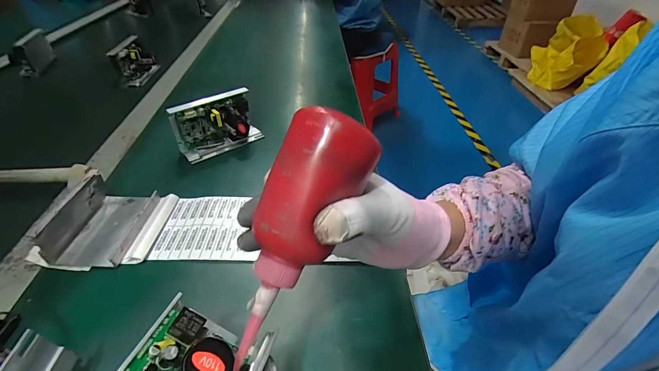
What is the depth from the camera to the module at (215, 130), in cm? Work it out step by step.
Opposite edges: (168, 119), (248, 92)
Actual size across the line of sight ≈ 13.6 cm
Size in pixels = √((248 − 168)² + (119 − 92)²) = 84 px
Focal length ≈ 330 px
Depth = focal length × actual size / size in pixels = 330 × 13.6 / 84 = 53.4 cm
